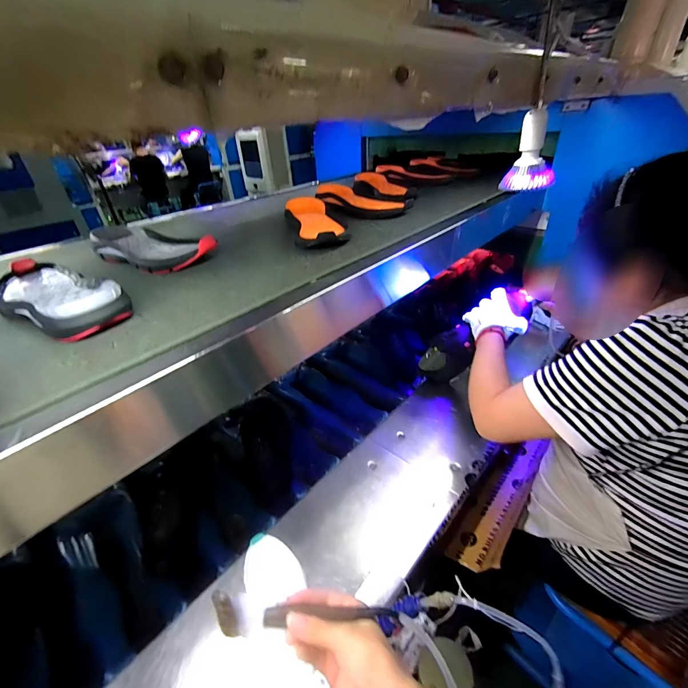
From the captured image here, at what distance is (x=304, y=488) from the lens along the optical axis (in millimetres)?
773

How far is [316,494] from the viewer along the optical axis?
2.298ft

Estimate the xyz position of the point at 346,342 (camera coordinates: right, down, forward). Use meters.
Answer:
(0.009, -0.005, 1.208)

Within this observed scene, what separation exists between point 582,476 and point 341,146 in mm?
1430

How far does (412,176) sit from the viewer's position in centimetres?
118.2

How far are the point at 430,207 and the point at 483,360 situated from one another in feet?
1.451

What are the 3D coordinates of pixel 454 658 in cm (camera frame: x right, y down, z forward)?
(16.2, 45.9, 50.2)

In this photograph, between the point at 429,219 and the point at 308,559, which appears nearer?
the point at 308,559

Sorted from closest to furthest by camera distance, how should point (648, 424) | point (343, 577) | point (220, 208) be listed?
point (648, 424) → point (343, 577) → point (220, 208)

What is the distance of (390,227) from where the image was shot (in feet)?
2.618

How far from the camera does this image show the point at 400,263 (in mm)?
893

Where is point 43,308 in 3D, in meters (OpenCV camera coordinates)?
(-0.387, -0.046, 0.442)

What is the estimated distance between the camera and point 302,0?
78.4 centimetres

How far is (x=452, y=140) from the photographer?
1.198m

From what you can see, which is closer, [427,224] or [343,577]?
[343,577]

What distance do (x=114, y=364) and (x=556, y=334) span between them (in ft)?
3.733

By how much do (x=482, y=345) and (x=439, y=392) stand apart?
1.025 ft

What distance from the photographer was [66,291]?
0.522 m

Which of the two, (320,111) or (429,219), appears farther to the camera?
(429,219)

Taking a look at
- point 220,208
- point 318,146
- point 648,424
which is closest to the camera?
point 648,424

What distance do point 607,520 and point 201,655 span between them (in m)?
0.649

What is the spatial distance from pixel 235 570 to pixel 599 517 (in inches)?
24.17

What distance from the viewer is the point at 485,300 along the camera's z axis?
812 mm
